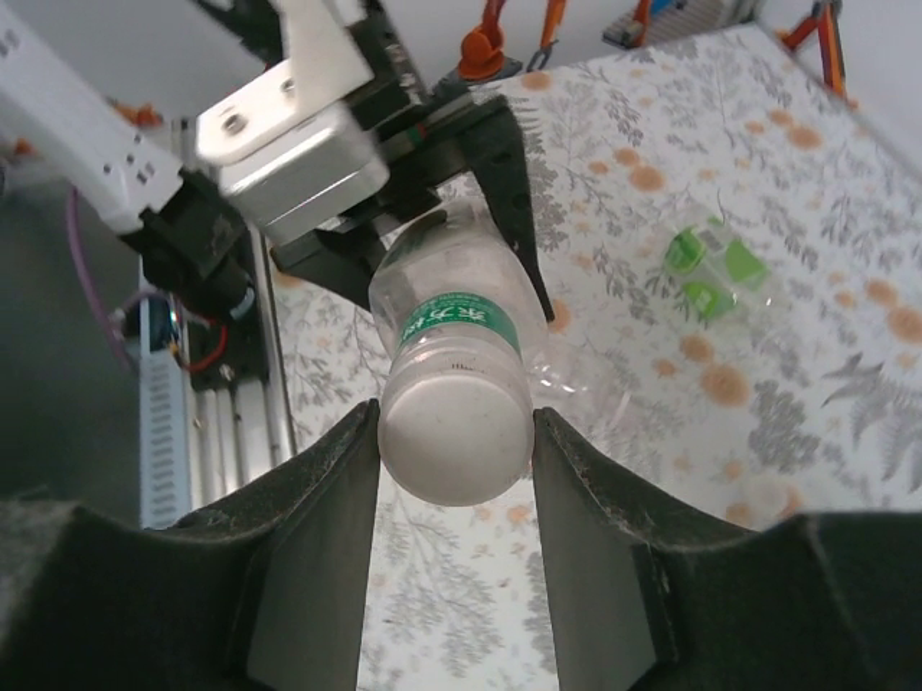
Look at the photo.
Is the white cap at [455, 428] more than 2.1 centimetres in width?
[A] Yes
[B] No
[A] Yes
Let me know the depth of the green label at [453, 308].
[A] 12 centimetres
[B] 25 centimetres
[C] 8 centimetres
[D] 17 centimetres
[D] 17 centimetres
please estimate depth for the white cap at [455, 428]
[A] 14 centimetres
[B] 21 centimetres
[A] 14 centimetres
